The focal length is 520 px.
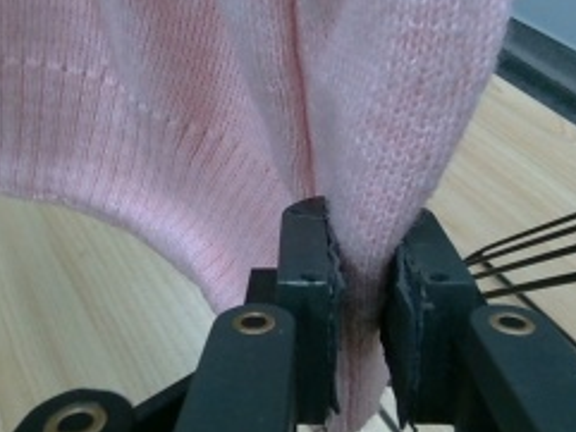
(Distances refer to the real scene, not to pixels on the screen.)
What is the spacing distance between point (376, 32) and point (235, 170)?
8.8 centimetres

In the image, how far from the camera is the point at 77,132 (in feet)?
0.538

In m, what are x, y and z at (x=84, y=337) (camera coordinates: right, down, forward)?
(-0.130, 0.078, 0.340)

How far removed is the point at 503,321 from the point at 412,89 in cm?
3.5

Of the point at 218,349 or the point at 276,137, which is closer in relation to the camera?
the point at 218,349

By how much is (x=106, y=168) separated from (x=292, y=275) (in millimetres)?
109

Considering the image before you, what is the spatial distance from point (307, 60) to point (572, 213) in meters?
0.357

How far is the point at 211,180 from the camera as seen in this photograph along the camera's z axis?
162 mm

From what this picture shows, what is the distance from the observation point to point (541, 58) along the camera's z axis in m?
1.446

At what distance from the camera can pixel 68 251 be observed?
0.385 meters

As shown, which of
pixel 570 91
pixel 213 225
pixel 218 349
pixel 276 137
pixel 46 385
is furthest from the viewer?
pixel 570 91

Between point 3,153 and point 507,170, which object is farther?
point 507,170

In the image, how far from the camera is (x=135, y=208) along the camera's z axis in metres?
0.171

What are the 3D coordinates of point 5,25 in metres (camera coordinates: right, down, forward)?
(-0.073, -0.050, 0.137)

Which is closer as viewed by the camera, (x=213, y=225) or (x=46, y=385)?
(x=213, y=225)

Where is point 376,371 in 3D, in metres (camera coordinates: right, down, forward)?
(0.018, 0.031, 0.105)

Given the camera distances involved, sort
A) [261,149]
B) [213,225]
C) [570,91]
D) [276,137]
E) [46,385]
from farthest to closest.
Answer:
[570,91] → [46,385] → [213,225] → [261,149] → [276,137]

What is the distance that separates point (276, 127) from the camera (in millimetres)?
114

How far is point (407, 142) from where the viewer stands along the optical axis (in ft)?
0.257

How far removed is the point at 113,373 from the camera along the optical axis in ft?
1.065

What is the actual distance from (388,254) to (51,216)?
37.6 centimetres

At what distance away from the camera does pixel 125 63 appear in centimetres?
14.6

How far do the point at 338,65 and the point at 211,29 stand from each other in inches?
2.43
